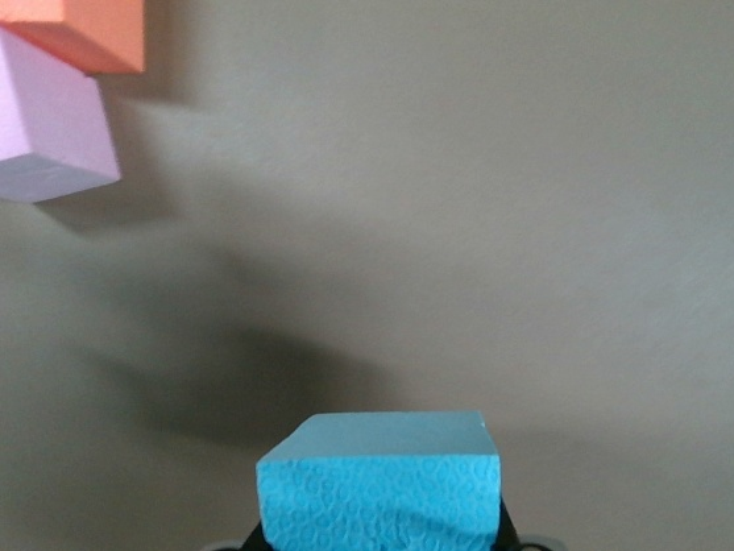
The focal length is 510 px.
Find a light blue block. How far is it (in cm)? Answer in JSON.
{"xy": [382, 501], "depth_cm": 11.9}
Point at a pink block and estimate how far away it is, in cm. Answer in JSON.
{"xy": [57, 150], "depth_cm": 25.3}
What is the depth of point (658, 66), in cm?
27.5
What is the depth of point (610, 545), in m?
0.294
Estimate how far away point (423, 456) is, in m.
0.118
